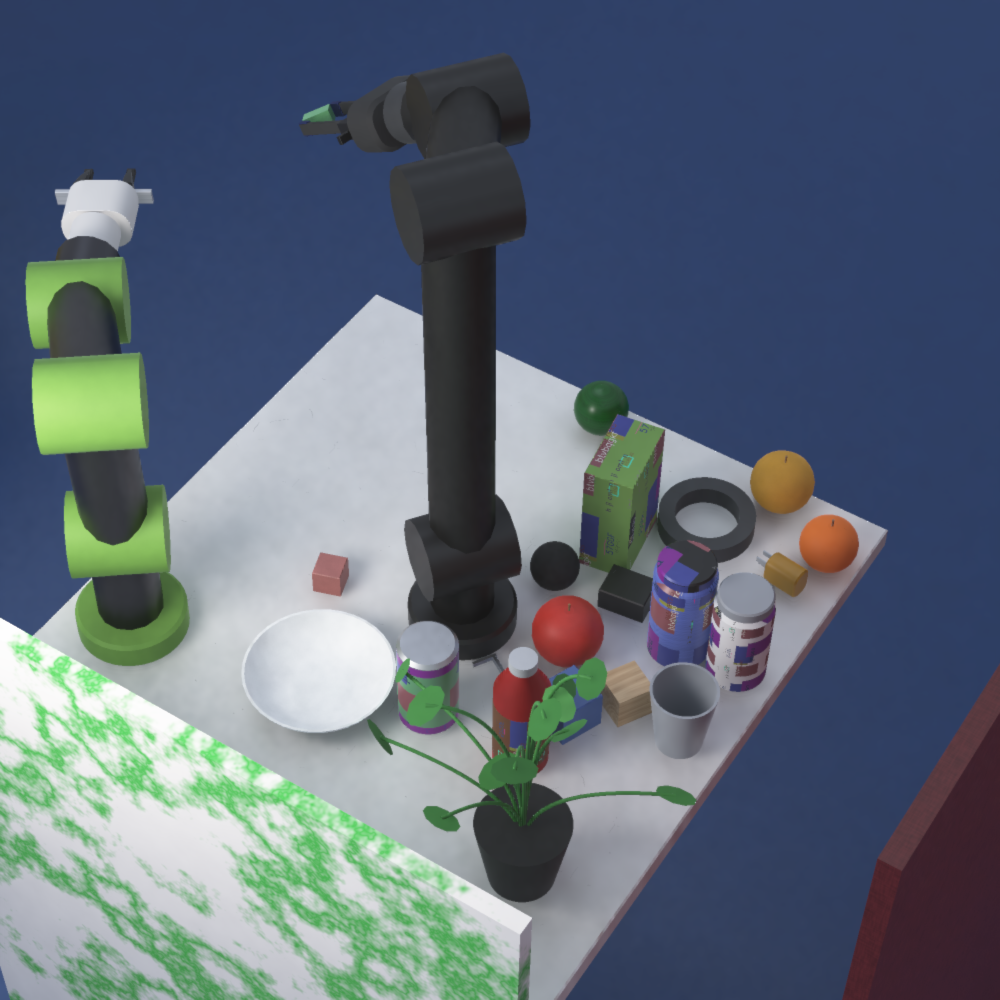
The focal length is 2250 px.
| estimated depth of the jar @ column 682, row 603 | 7.9 ft. |
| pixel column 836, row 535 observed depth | 8.4 ft. |
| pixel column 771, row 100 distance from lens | 14.3 ft. |
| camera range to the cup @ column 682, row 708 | 8.0 ft. |
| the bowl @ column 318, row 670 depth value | 8.1 ft. |
